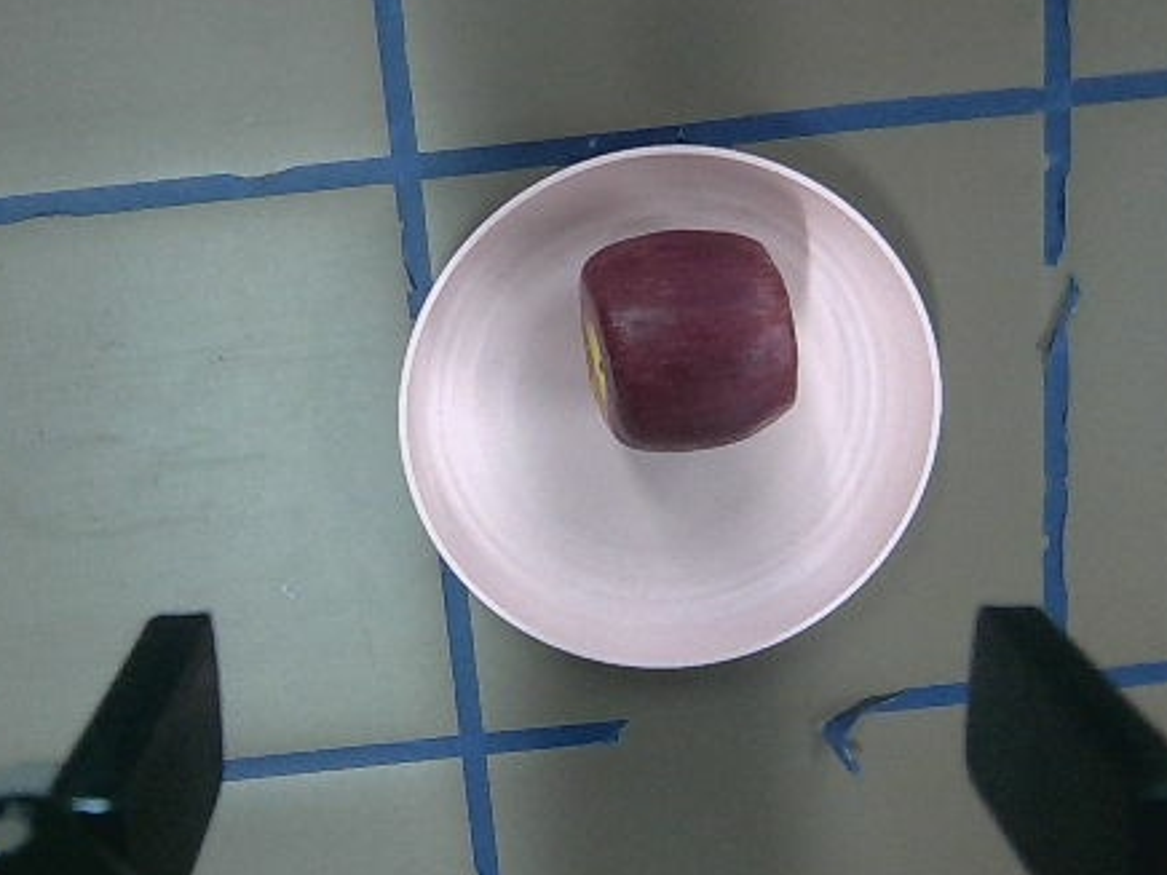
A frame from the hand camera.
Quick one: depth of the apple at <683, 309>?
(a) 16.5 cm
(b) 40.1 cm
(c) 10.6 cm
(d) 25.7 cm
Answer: b
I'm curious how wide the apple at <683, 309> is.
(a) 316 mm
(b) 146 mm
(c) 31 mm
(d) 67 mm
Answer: d
